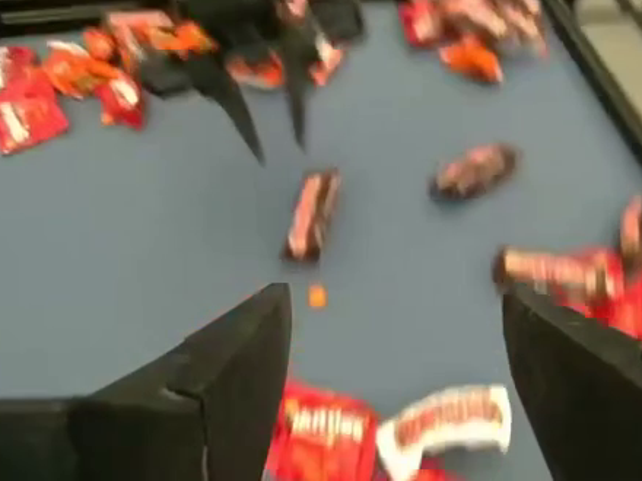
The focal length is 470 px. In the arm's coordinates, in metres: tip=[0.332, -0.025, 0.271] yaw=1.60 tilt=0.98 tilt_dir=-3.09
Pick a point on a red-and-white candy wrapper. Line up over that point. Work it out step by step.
Red-and-white candy wrapper: at (460, 417)
Where the gripper would land: (378, 472)
Gap right in the image: about 0.055 m
Gap up in the image: about 0.029 m
Image right, in the arm's axes = (cos(yaw), sin(yaw)) = (cos(1.60), sin(1.60)) = (-0.029, 1.000)
Image up, in the arm's axes = (-sin(yaw), cos(yaw)) = (-1.000, -0.029)
Move = gap right * image right + gap up * image up = 0.055 * (-0.029, 1.000) + 0.029 * (-1.000, -0.029) = (-0.031, 0.054) m
Goal = tip + move = (0.332, -0.025) + (-0.031, 0.054) = (0.301, 0.029) m
Length of the move = sqrt((-0.031)^2 + 0.054^2) = 0.062 m
Lined up already (within 0.02 m)? 0.062 >= 0.02, so no
